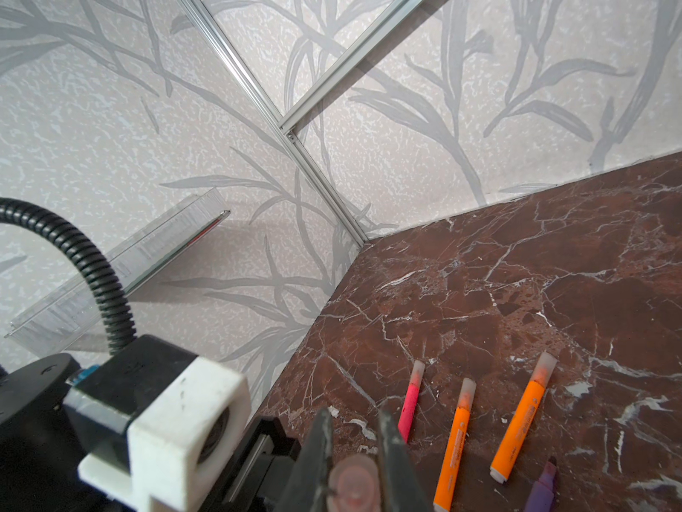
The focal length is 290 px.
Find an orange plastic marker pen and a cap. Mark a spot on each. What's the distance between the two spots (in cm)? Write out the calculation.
Orange plastic marker pen: pixel (504, 461), depth: about 27.1 cm
Cap: pixel (546, 361), depth: about 31.3 cm
Gap across the image: about 10.1 cm
Depth gap = 31.3 - 27.1 = 4.2 cm
Distance = sqrt(gap across the image^2 + depth gap^2) = sqrt(10.1^2 + 4.2^2) = 10.9 cm
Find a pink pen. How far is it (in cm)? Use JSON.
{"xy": [404, 414], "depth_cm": 37.0}
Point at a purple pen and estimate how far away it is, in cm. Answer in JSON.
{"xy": [538, 495], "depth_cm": 24.1}
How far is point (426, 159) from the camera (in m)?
0.667
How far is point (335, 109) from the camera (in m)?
0.697
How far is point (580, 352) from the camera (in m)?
0.309
